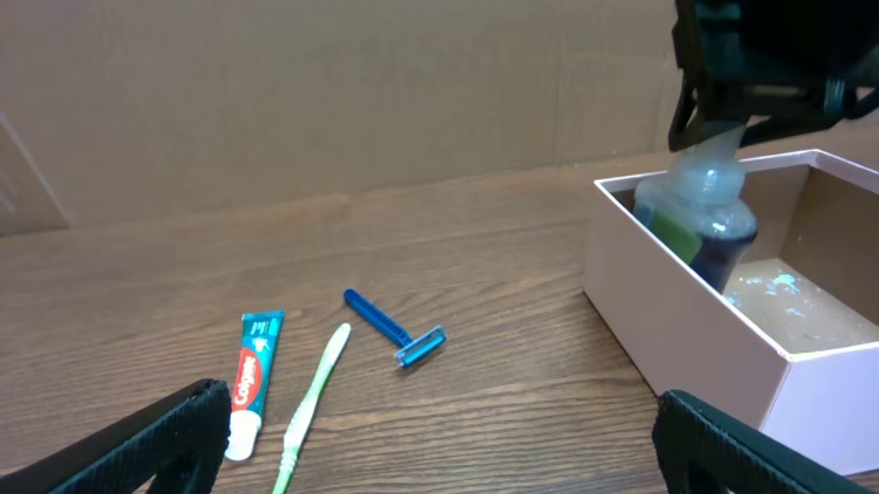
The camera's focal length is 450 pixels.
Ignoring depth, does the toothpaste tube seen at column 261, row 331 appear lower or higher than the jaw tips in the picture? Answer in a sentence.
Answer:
The toothpaste tube seen at column 261, row 331 is higher in the picture.
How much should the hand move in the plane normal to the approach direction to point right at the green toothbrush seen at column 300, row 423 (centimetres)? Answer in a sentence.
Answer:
The in-plane displacement from the gripper axis to the green toothbrush seen at column 300, row 423 amounts to 9.1 centimetres left and 15.7 centimetres down.
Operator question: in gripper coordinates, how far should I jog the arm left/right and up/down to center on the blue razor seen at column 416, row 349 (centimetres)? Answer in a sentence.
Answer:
The alignment correction needed for the blue razor seen at column 416, row 349 in the gripper's own frame is 1.7 centimetres left and 13.6 centimetres down.
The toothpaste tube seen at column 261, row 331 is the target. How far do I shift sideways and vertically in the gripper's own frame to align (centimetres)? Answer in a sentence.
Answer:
To line the gripper up with the toothpaste tube seen at column 261, row 331 in its own frame, it should move 14.4 centimetres left and 14.5 centimetres down.
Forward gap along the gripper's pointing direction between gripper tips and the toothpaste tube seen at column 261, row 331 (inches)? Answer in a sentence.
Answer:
The gripper's remaining advance to be level with the toothpaste tube seen at column 261, row 331 is 8.7 inches.
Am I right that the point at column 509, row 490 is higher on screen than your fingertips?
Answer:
No.
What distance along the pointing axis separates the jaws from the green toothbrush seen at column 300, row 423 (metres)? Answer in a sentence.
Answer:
Along where the gripper points, the separation between its tips and the green toothbrush seen at column 300, row 423 is 0.138 metres.
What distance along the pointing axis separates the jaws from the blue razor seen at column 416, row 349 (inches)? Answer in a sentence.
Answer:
Depth-wise, along the approach, the blue razor seen at column 416, row 349 lies in front of the fingers by 7.4 inches.
